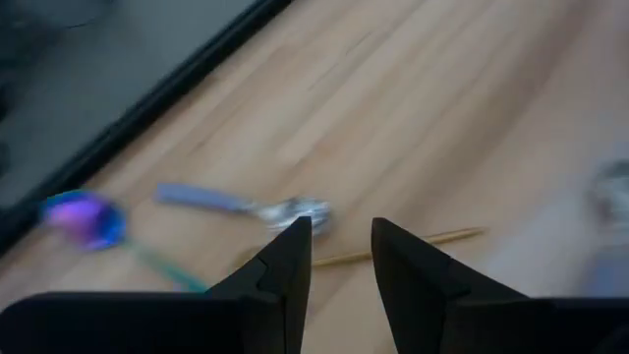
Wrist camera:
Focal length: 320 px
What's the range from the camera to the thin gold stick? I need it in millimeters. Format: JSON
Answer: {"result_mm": 220}
